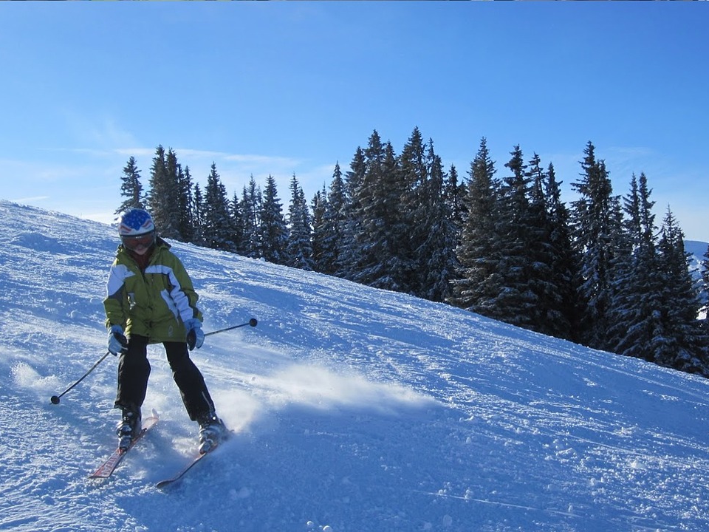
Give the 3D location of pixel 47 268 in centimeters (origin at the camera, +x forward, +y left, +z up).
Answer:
(1042, 572, -5)

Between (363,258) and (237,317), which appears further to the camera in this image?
(363,258)

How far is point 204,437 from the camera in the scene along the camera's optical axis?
440cm

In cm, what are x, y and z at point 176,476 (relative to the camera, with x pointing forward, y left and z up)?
(401, 129, -153)

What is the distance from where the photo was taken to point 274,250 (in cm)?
5407

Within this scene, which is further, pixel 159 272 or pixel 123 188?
pixel 123 188

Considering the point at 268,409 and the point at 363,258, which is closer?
the point at 268,409

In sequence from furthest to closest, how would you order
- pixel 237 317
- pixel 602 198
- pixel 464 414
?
1. pixel 602 198
2. pixel 237 317
3. pixel 464 414

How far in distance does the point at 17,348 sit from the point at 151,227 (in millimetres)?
2644

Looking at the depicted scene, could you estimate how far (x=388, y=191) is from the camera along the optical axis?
134 feet

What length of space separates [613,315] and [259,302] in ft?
94.0

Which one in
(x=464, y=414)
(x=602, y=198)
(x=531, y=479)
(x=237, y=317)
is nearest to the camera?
(x=531, y=479)

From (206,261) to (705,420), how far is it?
1105 centimetres

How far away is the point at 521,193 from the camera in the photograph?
34.3 m

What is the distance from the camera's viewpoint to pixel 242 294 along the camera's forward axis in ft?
35.1

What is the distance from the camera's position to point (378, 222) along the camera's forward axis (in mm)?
39835

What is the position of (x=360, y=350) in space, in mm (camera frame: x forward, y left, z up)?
(7893, -96, -1223)

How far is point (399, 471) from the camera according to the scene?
4411mm

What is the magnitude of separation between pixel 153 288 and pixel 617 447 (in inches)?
183

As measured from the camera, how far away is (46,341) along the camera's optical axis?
6492 millimetres

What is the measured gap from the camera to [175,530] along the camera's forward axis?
3.57 m

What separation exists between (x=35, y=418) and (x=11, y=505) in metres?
1.19

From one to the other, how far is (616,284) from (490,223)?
27.6 ft
